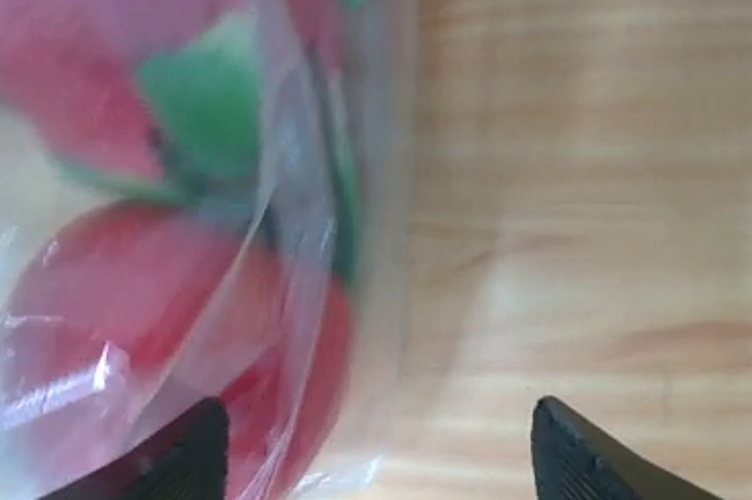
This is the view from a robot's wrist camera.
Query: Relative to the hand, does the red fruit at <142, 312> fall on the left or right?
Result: Left.
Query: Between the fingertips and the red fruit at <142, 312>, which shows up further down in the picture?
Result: The fingertips.
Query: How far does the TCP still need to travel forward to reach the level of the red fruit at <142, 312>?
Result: About 1.5 centimeters.
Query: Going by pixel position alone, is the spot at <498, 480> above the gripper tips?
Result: No.
